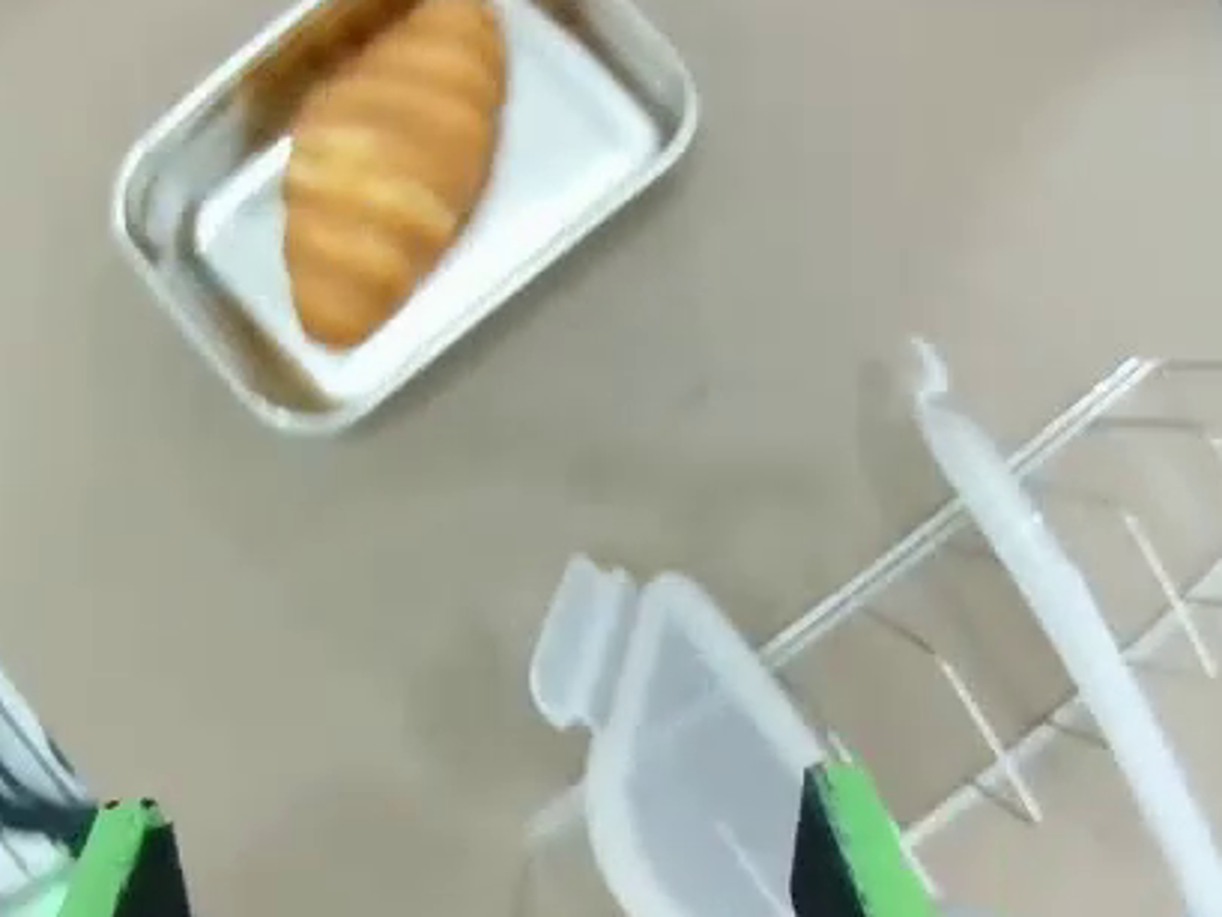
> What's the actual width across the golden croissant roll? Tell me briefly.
Best guess: 2.7 inches.
